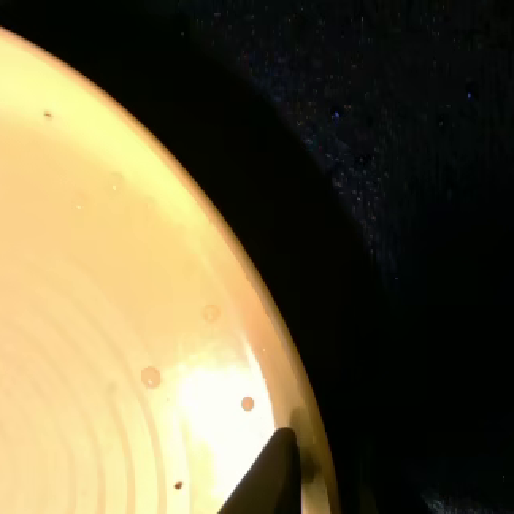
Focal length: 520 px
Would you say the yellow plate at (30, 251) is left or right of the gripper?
left
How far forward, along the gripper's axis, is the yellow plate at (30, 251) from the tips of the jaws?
3cm
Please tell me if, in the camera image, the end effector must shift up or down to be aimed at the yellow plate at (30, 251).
up
